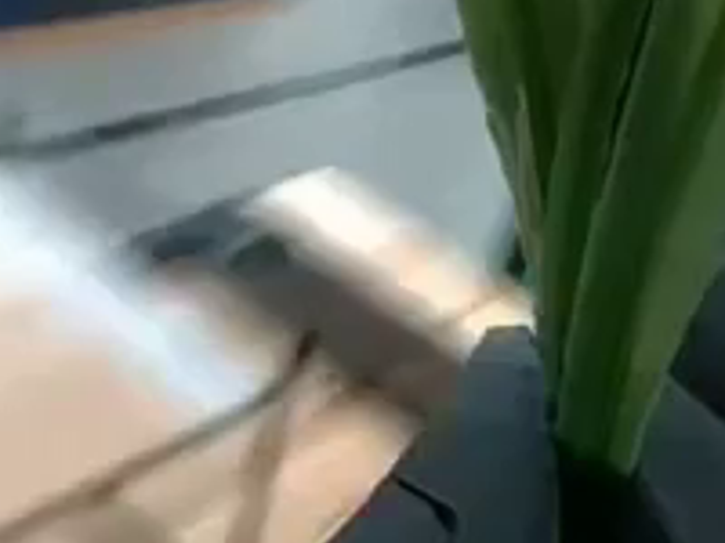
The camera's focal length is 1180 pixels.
the spot at pixel (436, 476)-to-spot at pixel (415, 385) depth gap (m)	0.673
camera depth of the spot at pixel (647, 95) (m)	0.086
distant one of the spot at pixel (578, 99), the spot at pixel (34, 121)	spot at pixel (34, 121)
true distance the spot at pixel (34, 121) to the spot at pixel (415, 385) (m)	2.084
the spot at pixel (30, 392) vs the spot at pixel (222, 537) nearer	spot at pixel (30, 392)
true distance the spot at pixel (30, 392) to the spot at pixel (222, 537) (m)	0.188
